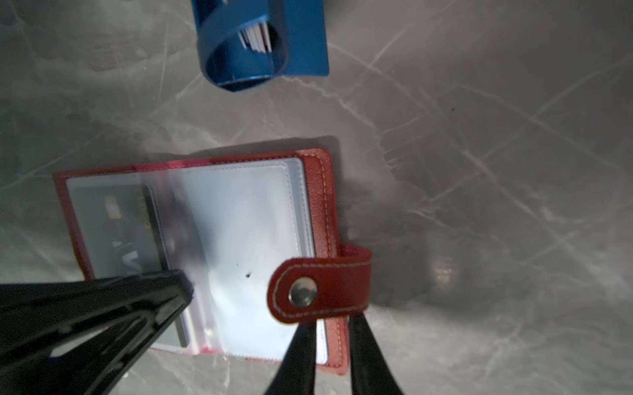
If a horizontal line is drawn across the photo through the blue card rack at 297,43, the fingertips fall below it.
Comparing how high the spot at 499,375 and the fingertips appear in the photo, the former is lower.
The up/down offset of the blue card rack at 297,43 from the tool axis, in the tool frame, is 9.7 centimetres up.
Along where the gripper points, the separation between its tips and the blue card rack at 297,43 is 3.2 centimetres.
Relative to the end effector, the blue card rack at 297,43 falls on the left.
